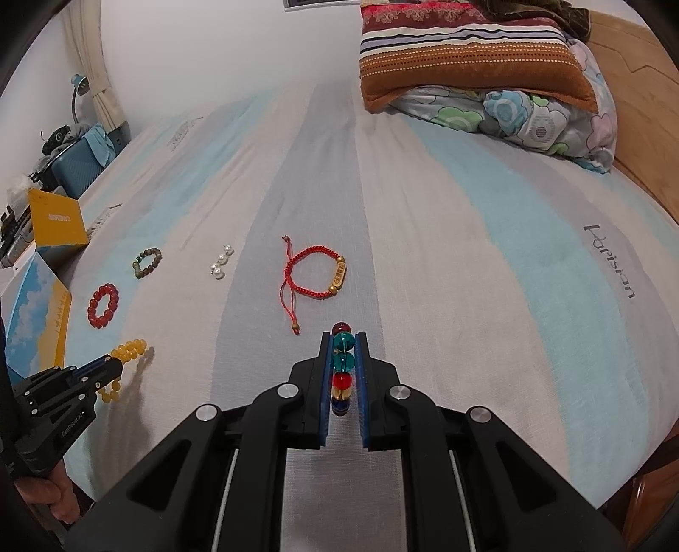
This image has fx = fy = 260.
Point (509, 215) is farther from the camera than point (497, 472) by 264mm.
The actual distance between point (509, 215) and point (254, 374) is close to 358mm.
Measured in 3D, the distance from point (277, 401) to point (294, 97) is 1023mm.
